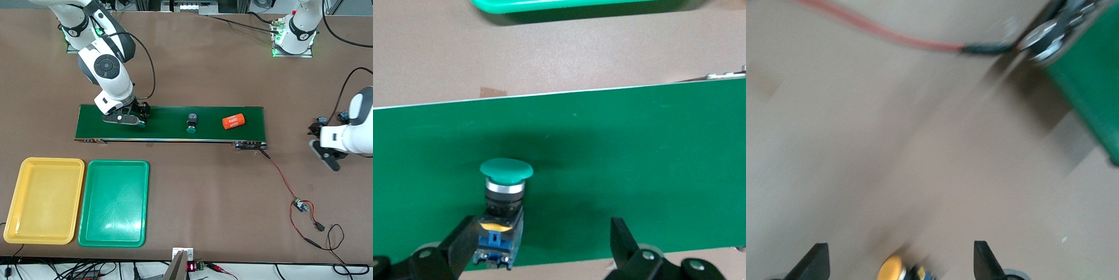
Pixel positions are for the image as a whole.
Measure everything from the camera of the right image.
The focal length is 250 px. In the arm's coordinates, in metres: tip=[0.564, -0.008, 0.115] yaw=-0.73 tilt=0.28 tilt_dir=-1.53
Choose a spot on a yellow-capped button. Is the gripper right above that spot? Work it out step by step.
Yellow-capped button: at (899, 277)
Going straight down, the gripper lands at: (887, 179)
Error right in the picture ~ 0.005 m
Error up in the picture ~ -0.114 m
Picture right, in the arm's axes = (cos(yaw), sin(yaw)) = (cos(-0.73), sin(-0.73)) = (0.745, -0.667)
Picture up, in the arm's axes = (-sin(yaw), cos(yaw)) = (0.667, 0.745)
Move = error right * picture right + error up * picture up = 0.005 * (0.745, -0.667) + (-0.114) * (0.667, 0.745) = (-0.072, -0.088) m
Goal = tip + move = (0.564, -0.008) + (-0.072, -0.088) = (0.492, -0.096) m
Distance to move = sqrt((-0.072)**2 + (-0.088)**2) = 0.114 m
Lined up (within 0.02 m)? 0.114 >= 0.02, so no
